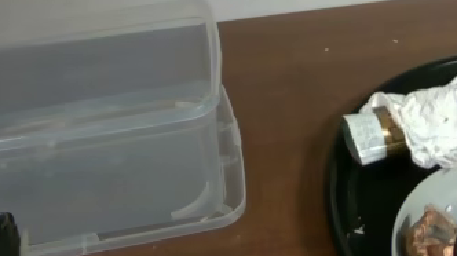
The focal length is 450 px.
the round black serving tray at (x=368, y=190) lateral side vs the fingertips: Right.
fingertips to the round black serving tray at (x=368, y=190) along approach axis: 7in.
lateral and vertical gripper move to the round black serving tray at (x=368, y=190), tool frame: Right: 4in, down: 6in.
